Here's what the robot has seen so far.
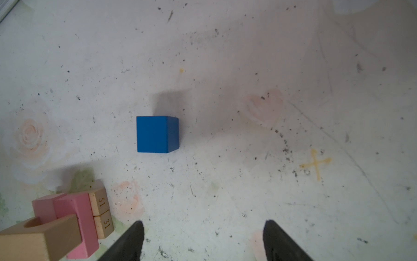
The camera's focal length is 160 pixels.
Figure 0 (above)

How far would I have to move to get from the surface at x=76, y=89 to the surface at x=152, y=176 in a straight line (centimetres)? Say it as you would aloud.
thirteen centimetres
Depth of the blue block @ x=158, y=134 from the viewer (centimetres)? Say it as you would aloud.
thirteen centimetres
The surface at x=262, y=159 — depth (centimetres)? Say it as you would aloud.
fifteen centimetres
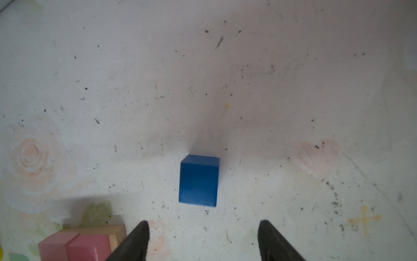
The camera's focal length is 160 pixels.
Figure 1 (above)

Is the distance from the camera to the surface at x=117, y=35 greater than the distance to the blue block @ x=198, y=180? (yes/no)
yes
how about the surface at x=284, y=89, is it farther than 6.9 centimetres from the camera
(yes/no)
yes
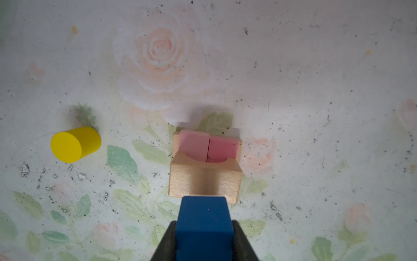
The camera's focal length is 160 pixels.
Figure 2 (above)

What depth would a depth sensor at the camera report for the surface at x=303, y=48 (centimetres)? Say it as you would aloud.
seventeen centimetres
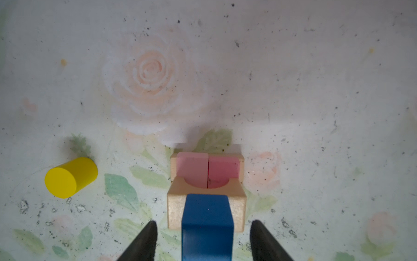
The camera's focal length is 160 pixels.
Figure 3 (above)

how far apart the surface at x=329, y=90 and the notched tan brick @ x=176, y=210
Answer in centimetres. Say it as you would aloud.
eighteen centimetres
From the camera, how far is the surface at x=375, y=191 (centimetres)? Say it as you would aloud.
eighteen centimetres
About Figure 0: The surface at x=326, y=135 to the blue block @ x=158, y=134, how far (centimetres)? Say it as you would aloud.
fifteen centimetres
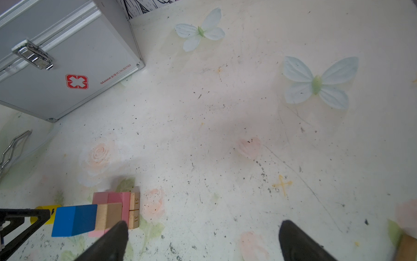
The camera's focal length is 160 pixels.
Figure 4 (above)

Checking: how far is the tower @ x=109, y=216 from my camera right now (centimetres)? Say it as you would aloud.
twenty centimetres
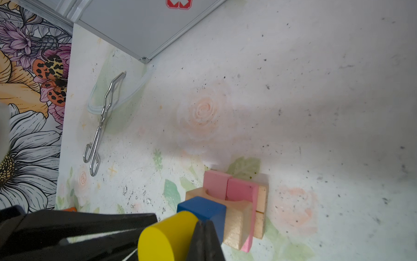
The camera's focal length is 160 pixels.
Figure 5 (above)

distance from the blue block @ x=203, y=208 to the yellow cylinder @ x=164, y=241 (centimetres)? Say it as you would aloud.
four centimetres
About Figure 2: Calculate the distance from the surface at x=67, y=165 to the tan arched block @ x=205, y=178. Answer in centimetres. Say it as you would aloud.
eighteen centimetres
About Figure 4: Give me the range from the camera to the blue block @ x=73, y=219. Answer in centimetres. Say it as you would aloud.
seventeen centimetres
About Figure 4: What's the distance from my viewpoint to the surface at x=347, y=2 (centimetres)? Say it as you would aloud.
twenty-nine centimetres
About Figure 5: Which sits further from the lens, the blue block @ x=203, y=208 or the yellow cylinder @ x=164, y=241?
the blue block
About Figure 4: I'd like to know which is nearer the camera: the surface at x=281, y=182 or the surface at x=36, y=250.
the surface at x=281, y=182
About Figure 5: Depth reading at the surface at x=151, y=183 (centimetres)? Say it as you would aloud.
twenty-six centimetres
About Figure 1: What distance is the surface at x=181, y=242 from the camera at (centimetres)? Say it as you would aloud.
fifteen centimetres
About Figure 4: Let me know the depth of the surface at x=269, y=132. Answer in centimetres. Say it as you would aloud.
twenty-four centimetres
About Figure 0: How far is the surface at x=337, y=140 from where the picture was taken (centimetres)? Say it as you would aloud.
fourteen centimetres
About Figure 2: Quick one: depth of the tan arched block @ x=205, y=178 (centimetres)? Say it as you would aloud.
twelve centimetres
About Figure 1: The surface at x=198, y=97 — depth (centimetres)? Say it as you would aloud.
fourteen centimetres
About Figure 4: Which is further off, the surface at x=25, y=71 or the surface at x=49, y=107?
the surface at x=49, y=107
